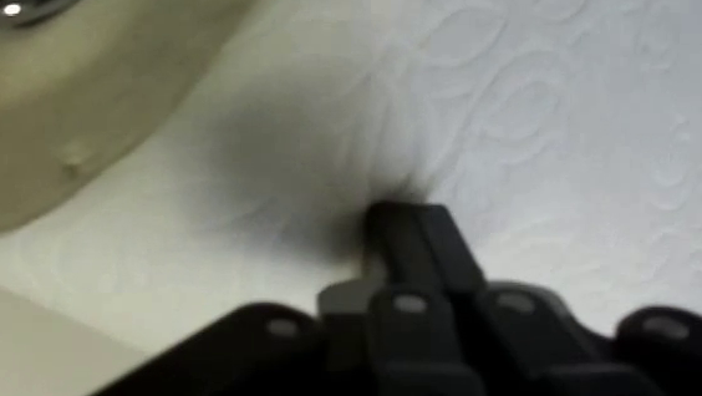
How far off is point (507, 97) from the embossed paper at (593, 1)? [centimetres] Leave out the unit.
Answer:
2.5
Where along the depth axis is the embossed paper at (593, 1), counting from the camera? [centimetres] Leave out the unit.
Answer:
17.8
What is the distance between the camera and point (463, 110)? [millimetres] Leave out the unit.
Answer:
168
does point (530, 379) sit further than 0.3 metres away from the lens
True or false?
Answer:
False
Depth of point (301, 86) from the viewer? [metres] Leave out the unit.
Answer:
0.147
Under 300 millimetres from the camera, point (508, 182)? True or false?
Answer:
True
